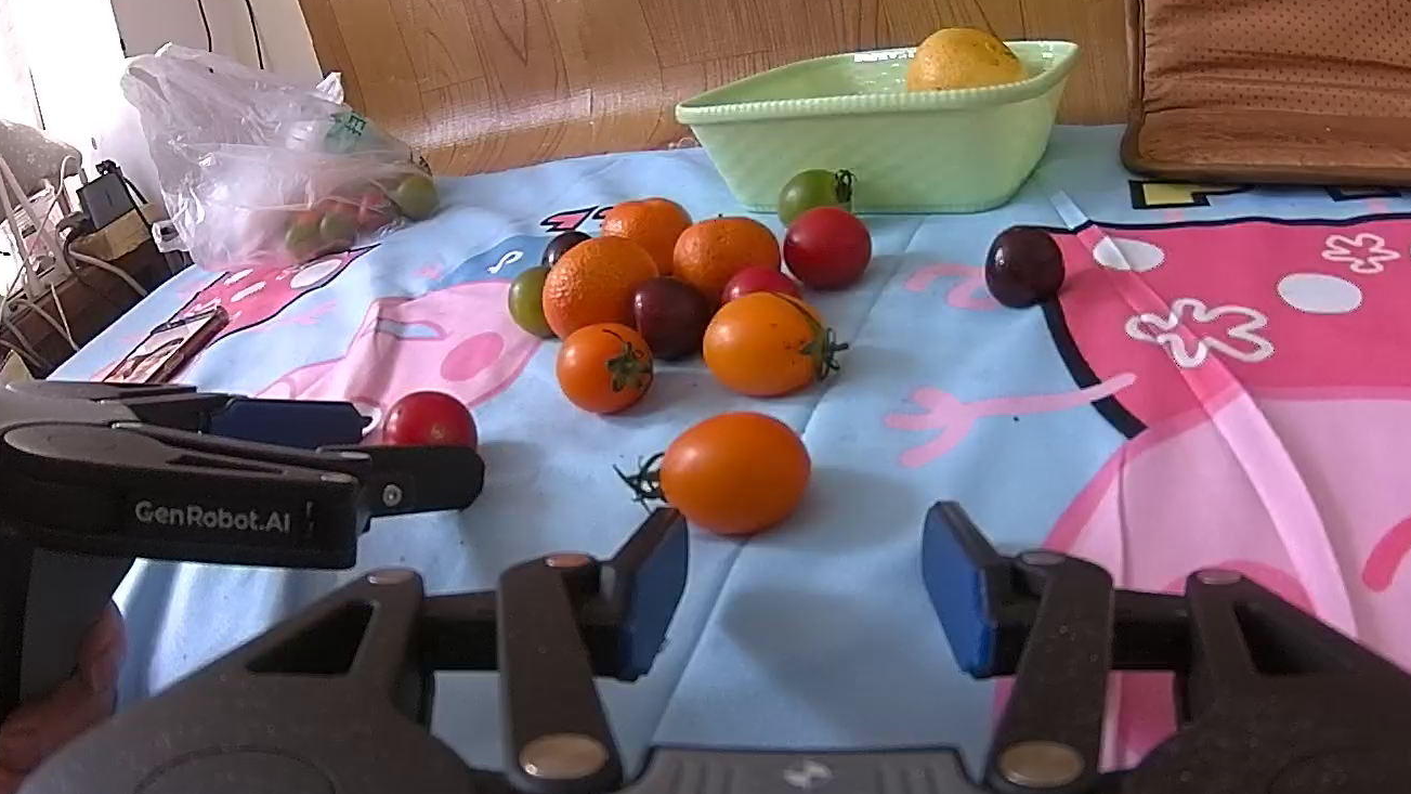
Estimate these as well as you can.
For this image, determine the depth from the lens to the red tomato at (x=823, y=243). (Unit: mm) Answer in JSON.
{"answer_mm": 274}
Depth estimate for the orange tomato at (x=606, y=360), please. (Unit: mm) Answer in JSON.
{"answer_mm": 228}
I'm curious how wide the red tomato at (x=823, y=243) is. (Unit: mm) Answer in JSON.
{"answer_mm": 30}
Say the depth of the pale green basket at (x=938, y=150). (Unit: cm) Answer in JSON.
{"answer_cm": 30.8}
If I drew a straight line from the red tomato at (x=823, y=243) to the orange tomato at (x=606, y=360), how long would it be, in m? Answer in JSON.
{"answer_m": 0.087}
